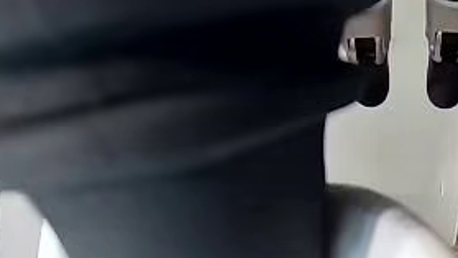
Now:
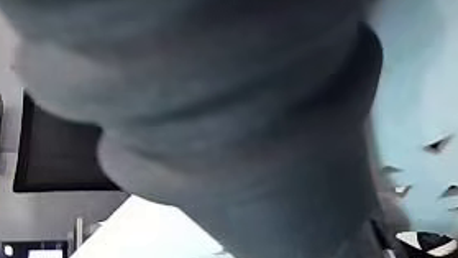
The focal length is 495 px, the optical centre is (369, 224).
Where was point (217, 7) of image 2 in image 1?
on the gripper
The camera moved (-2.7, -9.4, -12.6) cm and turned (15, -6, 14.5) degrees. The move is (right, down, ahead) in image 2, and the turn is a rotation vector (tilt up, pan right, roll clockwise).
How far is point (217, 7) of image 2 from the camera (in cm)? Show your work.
Match in image 1: it moves with the camera, so can't triangulate
Depth: about 4.4 cm
